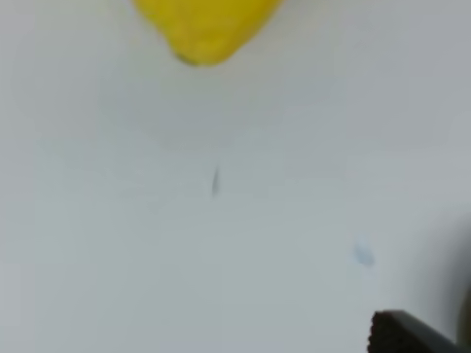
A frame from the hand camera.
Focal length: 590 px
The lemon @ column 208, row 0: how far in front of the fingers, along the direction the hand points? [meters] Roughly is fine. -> 0.11
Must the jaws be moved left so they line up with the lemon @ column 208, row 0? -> No.
